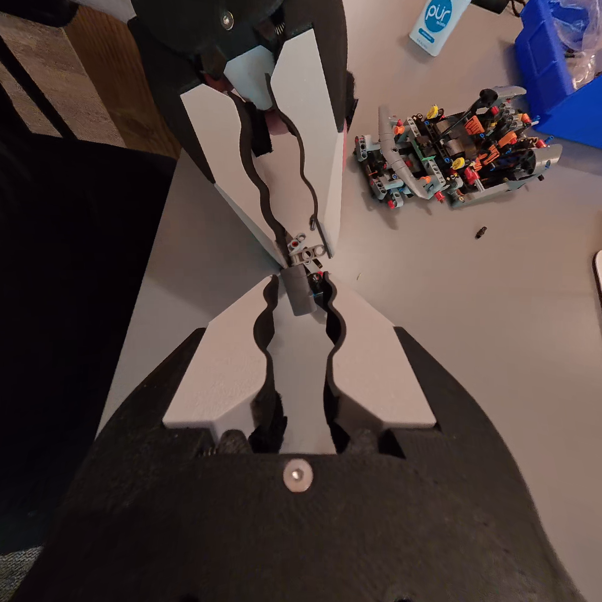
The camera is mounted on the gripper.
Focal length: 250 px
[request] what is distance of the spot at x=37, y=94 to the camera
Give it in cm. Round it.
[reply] It's 56 cm away.
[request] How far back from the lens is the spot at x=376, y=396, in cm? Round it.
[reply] Close to 7 cm.
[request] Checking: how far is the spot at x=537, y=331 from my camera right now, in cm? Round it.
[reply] Around 27 cm.
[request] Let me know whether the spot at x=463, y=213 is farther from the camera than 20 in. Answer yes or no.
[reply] no
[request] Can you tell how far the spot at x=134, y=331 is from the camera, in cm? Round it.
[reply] Its depth is about 19 cm.
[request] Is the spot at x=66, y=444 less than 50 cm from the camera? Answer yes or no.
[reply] yes
